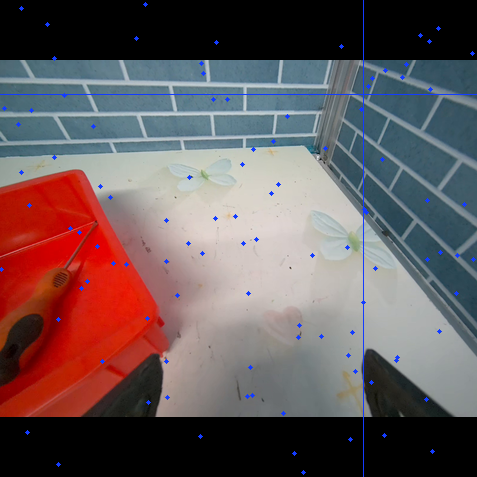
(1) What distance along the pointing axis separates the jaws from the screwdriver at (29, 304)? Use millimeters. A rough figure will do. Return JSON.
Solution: {"estimate_mm": 53}
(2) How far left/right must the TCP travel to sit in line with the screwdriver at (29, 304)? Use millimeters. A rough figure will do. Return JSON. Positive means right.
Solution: {"right_mm": -165}
